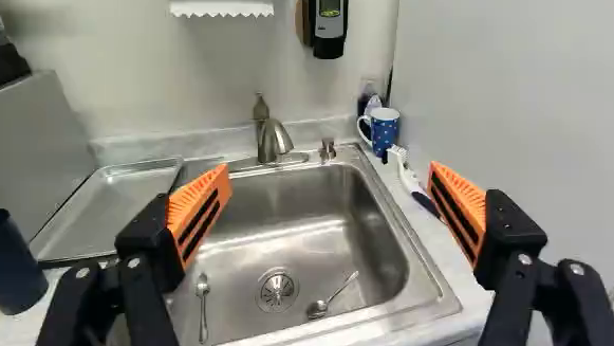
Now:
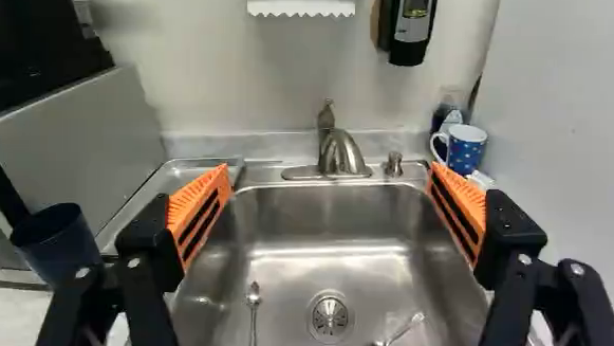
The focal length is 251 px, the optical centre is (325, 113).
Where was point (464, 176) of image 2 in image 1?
[385, 150]
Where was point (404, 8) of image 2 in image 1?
[320, 9]
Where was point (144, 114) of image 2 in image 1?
[67, 121]
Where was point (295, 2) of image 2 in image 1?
[216, 4]
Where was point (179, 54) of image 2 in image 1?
[103, 58]
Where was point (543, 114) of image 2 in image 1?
[431, 91]
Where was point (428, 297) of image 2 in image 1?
[363, 259]
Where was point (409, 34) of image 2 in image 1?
[328, 31]
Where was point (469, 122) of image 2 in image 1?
[388, 105]
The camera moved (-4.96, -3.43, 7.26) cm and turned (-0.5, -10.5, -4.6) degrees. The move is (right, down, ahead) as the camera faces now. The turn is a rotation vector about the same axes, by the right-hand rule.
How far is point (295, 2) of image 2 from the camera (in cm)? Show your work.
Match in image 1: (216, 4)
Lens distortion: small
With the camera's turn undone = (216, 4) rotated by (0.5, 10.5, 4.6) degrees = (275, 1)
Disparity in x = 275 - 295 = -20 px
Pixels from centre = 275 - 325 = -50 px
Depth = (focal length * move right - pixels from centre * move ahead) / disparity = (251 * (-4.96) - (-50) * 7.26) / (-20) = (-1244.96 - (-363)) / (-20) = -881.96 / (-20) = 44.1 cm
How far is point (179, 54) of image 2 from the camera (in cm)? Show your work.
Match in image 1: (103, 58)
Lens distortion: small
With the camera's turn undone = (103, 58) rotated by (0.5, 10.5, 4.6) degrees = (178, 49)
Disparity in y = 49 - 54 = -5 px, too small to triangulate
Depth by eye: about 65.4 cm
